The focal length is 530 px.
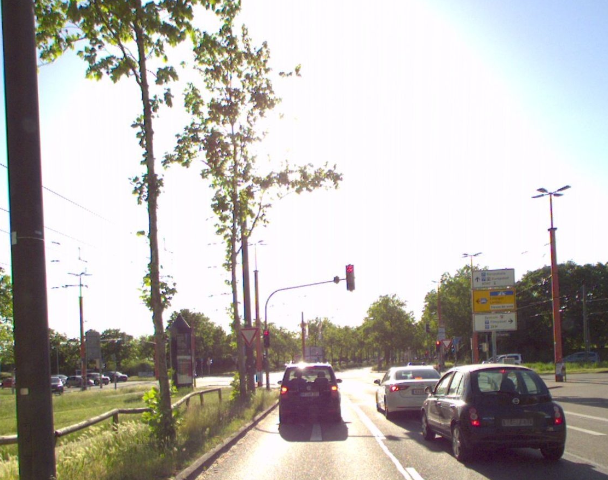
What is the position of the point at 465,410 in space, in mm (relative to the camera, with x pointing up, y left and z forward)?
(-2595, -2518, 7932)

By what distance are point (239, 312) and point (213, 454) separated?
10569mm

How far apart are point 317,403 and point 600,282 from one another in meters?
65.1

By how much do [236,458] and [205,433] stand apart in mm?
1352

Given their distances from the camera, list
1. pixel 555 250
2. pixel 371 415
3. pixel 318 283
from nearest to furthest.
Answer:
pixel 371 415
pixel 318 283
pixel 555 250

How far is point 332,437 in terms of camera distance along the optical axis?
1065 cm

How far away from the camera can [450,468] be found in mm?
7354

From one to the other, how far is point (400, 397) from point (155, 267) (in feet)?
24.8

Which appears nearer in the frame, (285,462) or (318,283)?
(285,462)

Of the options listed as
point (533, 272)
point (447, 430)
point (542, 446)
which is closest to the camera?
point (542, 446)

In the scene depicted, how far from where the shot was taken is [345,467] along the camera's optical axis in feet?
24.2

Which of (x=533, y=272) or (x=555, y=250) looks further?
(x=533, y=272)

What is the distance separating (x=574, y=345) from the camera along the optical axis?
242 ft

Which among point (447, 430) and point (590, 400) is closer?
point (447, 430)

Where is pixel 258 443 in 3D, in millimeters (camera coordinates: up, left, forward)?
(-3975, 920, 10057)

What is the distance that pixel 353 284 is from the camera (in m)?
23.2

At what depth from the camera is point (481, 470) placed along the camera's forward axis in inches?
276

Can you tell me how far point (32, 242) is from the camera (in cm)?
518

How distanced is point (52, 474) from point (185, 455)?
3324 millimetres

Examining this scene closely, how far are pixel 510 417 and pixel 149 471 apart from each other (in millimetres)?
5302

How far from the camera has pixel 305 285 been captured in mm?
24122

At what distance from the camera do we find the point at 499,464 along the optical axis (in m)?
7.35

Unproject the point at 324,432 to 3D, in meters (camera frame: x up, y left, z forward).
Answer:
(-4.32, -0.46, 11.63)
